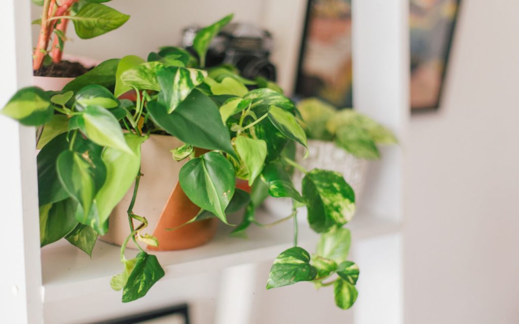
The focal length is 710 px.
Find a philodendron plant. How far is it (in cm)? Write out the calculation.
Location: (209, 178)
Edge pixels: (6, 106), (351, 212)
Size in the image = sqrt((351 - 6)**2 + (212 - 106)**2) = 361 px
Real size ~ 38.7 cm
Distance from the camera = focal length * real size / size in the image = 710 * 38.7 / 361 = 76.1 cm
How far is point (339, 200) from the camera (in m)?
0.863
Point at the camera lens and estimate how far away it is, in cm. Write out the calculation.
Location: (256, 68)
Edge pixels: (236, 63), (275, 72)
Size in the image = sqrt((275 - 236)**2 + (72 - 63)**2) = 40 px
Real size ~ 6.0 cm
Distance from the camera = focal length * real size / size in the image = 710 * 6.0 / 40 = 106.5 cm
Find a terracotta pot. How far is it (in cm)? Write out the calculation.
Location: (160, 202)
Edge pixels: (150, 135), (169, 250)
Size in the image = sqrt((169 - 150)**2 + (250 - 135)**2) = 117 px
Real size ~ 13.5 cm
Distance from the camera = focal length * real size / size in the image = 710 * 13.5 / 117 = 81.9 cm
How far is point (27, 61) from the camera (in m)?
0.726
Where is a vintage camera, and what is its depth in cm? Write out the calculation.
Location: (238, 49)
Edge pixels: (183, 34), (273, 65)
Size in the image = sqrt((273 - 183)**2 + (65 - 34)**2) = 95 px
Real size ~ 14.2 cm
Distance from the camera = focal length * real size / size in the image = 710 * 14.2 / 95 = 106.1 cm
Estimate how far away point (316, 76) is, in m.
1.293
